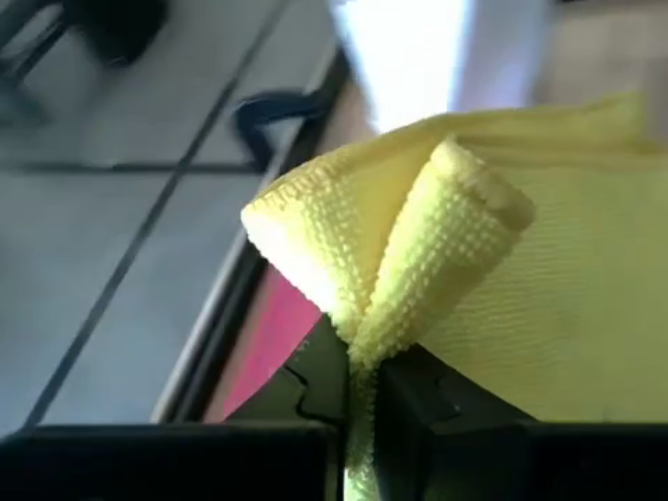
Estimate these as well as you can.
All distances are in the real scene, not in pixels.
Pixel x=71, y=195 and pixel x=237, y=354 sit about 2.44 m from each other.
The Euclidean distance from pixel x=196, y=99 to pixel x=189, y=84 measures 0.18 m.
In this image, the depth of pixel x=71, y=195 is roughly 2.32 m.
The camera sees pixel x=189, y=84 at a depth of 2.51 m.
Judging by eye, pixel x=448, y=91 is 0.30 m from the camera.
